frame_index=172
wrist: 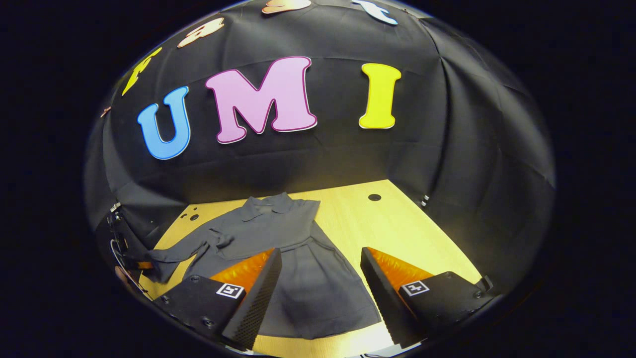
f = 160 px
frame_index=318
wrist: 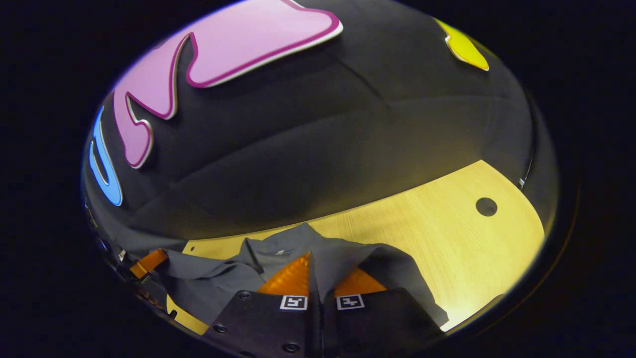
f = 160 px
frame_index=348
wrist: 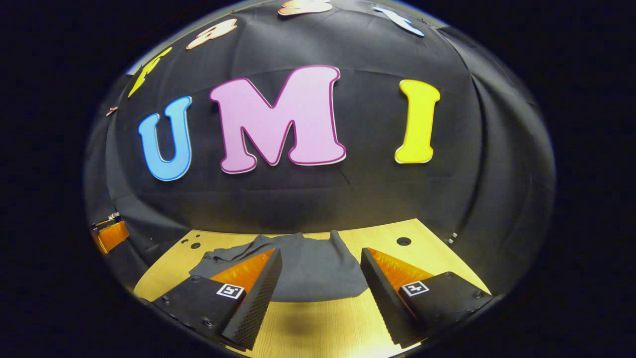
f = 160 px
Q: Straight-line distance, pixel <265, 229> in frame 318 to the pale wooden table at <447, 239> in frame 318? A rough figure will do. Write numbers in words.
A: three hundred ninety-nine millimetres
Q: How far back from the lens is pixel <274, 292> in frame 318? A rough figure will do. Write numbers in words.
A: seventy millimetres
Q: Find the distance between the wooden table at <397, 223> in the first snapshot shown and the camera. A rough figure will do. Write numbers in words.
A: four hundred seventy-seven millimetres
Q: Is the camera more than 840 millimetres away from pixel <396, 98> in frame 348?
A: no
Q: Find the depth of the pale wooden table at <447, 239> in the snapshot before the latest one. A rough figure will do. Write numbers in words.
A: one hundred ninety-four millimetres
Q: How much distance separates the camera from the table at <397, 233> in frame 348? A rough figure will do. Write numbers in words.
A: five hundred fifty-one millimetres
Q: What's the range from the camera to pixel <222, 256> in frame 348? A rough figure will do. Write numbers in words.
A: four hundred thirty-one millimetres
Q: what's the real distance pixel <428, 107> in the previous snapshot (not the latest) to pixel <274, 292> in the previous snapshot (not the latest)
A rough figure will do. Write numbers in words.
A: two hundred ninety-six millimetres
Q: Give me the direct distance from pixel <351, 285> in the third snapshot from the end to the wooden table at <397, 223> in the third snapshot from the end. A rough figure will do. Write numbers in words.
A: two hundred eighty-nine millimetres
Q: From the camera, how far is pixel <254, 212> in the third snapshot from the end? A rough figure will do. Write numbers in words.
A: six hundred eleven millimetres
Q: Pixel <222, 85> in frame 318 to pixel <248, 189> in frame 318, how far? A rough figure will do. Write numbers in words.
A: one hundred eighty-six millimetres
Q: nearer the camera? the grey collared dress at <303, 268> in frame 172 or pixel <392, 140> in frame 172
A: the grey collared dress at <303, 268> in frame 172
